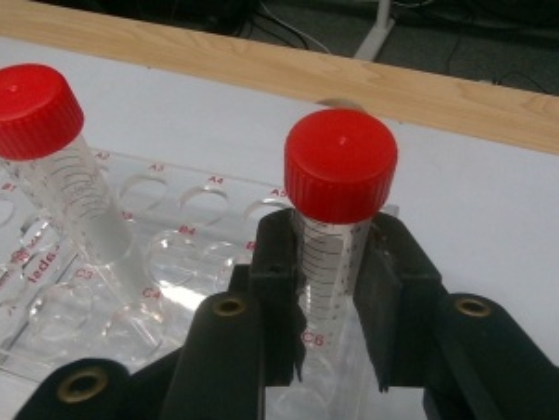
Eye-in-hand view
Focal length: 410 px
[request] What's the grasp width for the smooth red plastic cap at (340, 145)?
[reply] 16 millimeters.
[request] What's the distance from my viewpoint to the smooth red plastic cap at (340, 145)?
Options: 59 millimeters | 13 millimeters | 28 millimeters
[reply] 59 millimeters
